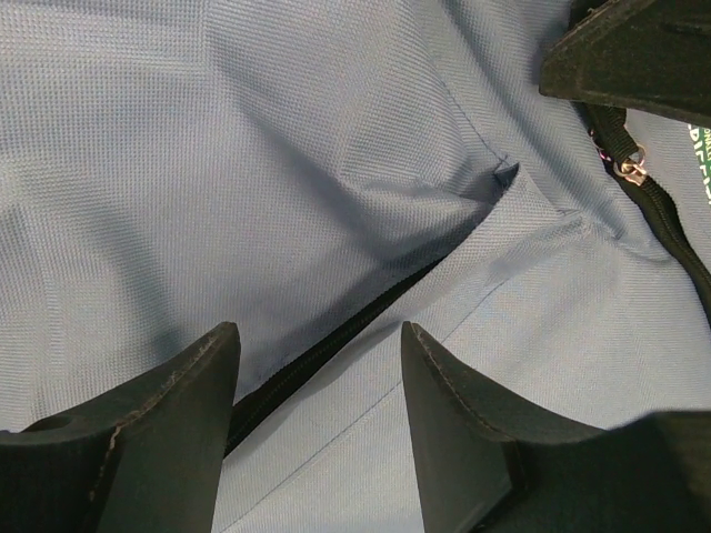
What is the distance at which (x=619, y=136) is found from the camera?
16.9 cm

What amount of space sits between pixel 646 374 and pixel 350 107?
0.17 m

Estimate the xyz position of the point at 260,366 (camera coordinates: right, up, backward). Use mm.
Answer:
(-35, -37, -174)

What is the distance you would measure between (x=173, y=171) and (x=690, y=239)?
19.6 cm

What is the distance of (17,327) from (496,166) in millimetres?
157

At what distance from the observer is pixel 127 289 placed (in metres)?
0.15

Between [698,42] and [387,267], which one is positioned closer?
[698,42]

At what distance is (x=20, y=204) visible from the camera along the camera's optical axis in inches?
5.21

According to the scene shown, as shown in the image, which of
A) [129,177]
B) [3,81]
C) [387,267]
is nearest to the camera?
[3,81]

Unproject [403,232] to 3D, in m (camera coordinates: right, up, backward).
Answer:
(0.016, 0.011, -0.160)

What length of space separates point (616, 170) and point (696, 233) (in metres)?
0.05

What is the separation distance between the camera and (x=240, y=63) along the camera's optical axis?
0.13 meters

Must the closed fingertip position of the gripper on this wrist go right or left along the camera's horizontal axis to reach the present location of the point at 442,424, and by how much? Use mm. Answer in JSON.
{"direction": "right", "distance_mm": 27}

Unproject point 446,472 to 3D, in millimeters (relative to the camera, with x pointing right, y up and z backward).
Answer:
(16, -37, -86)

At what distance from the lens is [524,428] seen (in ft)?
0.23

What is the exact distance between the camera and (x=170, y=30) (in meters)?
0.13

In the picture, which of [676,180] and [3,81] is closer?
[3,81]

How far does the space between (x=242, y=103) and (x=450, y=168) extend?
0.07 metres

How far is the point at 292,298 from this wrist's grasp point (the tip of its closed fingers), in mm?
23

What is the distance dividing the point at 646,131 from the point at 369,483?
17.6cm

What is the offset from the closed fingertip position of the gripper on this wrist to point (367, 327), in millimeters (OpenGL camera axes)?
(15, -2, -27)

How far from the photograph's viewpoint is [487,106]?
0.514 ft

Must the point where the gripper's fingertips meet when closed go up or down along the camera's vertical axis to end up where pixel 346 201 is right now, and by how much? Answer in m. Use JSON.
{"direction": "up", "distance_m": 0.041}

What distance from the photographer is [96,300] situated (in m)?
0.14

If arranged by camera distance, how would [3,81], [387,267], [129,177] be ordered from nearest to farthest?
[3,81], [129,177], [387,267]

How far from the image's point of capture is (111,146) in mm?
138

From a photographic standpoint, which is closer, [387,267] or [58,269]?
[58,269]
